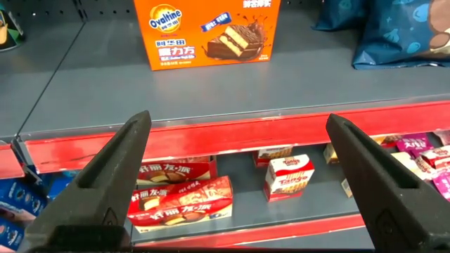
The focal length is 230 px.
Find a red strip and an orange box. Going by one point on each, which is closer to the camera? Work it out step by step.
Red strip: at (318, 227), depth ~ 59.9 cm
Orange box: at (202, 32), depth ~ 29.8 cm
Depths: 29.8 < 59.9
Answer: orange box
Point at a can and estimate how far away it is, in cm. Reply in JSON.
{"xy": [11, 31], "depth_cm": 36.0}
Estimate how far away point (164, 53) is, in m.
0.310
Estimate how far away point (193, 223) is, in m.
0.571
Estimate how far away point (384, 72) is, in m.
0.327
